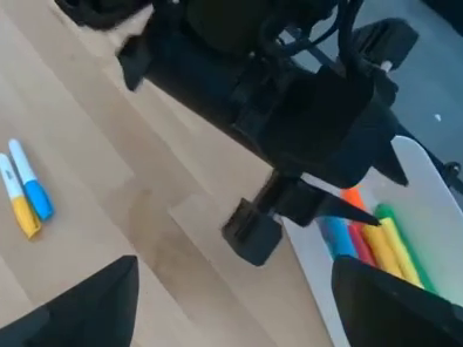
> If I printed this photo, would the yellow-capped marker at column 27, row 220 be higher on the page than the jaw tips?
yes
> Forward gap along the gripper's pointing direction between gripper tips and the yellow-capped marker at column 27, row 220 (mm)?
201 mm
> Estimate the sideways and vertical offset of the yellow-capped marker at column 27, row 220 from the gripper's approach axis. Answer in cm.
16 cm to the left, 7 cm down
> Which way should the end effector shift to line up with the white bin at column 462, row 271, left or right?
right
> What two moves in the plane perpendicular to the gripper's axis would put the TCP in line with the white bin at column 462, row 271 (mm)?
222 mm to the right, 120 mm down
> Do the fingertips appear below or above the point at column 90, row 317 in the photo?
above
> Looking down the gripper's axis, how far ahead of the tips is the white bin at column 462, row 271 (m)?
0.21 m
